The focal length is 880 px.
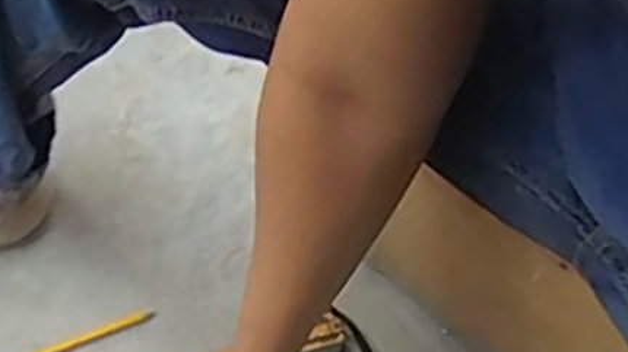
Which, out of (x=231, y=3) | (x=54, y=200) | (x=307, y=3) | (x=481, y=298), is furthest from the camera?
(x=54, y=200)

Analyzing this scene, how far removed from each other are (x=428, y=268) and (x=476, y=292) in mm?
46

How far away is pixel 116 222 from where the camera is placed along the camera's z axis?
2.683ft

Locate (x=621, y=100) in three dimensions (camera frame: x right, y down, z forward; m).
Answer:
(0.126, -0.031, 0.381)

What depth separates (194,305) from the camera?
78.7 centimetres

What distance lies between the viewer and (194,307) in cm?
78.7

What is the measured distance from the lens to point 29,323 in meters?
0.770

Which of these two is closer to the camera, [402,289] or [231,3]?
[231,3]

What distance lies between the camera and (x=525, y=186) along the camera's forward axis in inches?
19.64

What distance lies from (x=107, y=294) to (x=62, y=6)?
352mm

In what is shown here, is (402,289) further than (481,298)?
Yes

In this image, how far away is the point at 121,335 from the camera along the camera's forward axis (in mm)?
769

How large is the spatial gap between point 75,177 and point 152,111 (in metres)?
0.104

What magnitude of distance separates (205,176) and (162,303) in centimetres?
13.4

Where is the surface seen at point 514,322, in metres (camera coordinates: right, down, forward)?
(0.153, 0.112, 0.686)

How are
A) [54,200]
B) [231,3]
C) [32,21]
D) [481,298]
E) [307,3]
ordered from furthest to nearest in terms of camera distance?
[54,200] → [481,298] → [32,21] → [231,3] → [307,3]

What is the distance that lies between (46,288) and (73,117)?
6.85 inches

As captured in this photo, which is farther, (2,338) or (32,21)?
(2,338)

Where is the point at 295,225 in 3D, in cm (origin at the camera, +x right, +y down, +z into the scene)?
(-1.0, 2.7, 47.9)

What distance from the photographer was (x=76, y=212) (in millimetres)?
819

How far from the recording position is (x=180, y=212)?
82.8 cm

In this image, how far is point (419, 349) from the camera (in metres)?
0.788

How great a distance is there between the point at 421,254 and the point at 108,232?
296mm
